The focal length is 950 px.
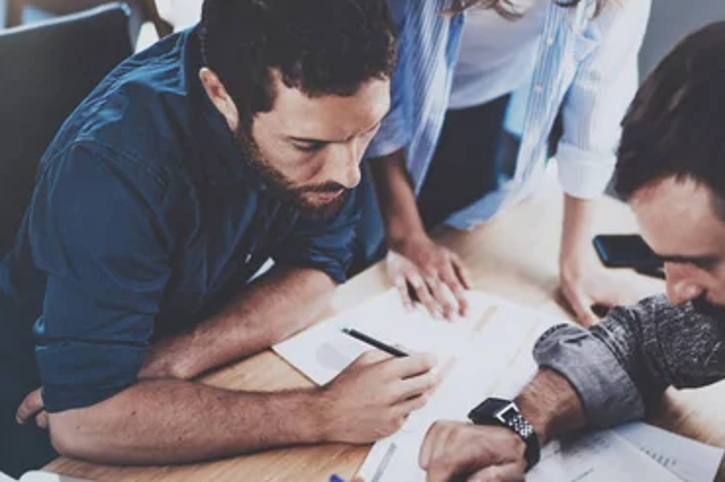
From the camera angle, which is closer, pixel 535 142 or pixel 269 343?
pixel 269 343

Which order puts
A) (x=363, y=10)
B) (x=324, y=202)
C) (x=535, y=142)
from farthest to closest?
(x=535, y=142) > (x=324, y=202) > (x=363, y=10)

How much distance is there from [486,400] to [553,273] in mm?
415

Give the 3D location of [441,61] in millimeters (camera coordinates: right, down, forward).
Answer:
(126, -284, 1492)

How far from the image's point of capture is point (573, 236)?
1.46 metres

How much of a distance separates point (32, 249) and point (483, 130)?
97cm

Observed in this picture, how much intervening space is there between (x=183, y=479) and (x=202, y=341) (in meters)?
0.21

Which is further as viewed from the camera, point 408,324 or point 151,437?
point 408,324

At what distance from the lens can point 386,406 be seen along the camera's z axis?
1.07 metres

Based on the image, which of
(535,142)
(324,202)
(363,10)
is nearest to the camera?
(363,10)

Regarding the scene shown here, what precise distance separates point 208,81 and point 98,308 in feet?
0.92

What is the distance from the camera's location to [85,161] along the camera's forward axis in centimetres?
104

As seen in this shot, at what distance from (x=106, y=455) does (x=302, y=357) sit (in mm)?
279

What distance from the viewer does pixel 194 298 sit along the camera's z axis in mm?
1249

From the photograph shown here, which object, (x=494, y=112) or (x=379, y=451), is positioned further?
(x=494, y=112)

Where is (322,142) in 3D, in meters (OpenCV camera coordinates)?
(-0.05, -0.11, 1.08)

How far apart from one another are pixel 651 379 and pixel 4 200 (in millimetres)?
891

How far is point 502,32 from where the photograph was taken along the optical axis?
1.57m

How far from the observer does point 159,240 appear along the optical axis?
3.53ft

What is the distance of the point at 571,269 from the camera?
1422mm

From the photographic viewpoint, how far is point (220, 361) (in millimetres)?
1182

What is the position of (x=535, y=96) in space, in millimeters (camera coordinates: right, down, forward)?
(288, -239, 1559)

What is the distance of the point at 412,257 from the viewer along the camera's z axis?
141 centimetres
